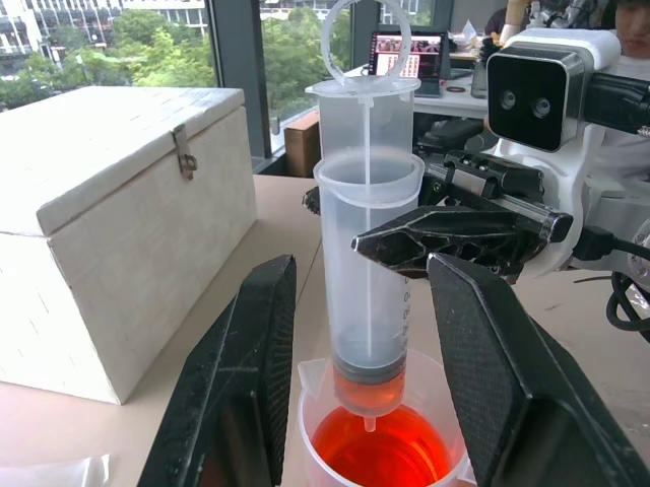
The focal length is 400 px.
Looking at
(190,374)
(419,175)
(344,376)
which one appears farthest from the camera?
(344,376)

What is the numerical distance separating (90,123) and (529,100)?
35.7 cm

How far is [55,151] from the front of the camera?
0.967 feet

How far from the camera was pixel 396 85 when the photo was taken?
13.2 cm

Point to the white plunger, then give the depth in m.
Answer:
(366, 132), 0.134 m

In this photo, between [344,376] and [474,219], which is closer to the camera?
[474,219]

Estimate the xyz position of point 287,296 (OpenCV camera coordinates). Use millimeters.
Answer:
(-9, 12, 93)

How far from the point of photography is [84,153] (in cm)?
29.0

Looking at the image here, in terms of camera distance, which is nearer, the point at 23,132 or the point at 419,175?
the point at 419,175

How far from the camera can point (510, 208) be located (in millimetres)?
160

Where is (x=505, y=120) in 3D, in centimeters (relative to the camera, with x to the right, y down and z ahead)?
(7.8, -5.5, 17.7)

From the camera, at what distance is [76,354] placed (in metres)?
0.28

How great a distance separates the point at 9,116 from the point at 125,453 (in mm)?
338

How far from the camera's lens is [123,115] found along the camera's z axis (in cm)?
37.5

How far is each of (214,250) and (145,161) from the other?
0.469 feet

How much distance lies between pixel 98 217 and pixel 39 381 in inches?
6.10

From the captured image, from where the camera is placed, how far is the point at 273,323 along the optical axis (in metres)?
0.07

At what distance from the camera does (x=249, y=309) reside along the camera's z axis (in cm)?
7.2
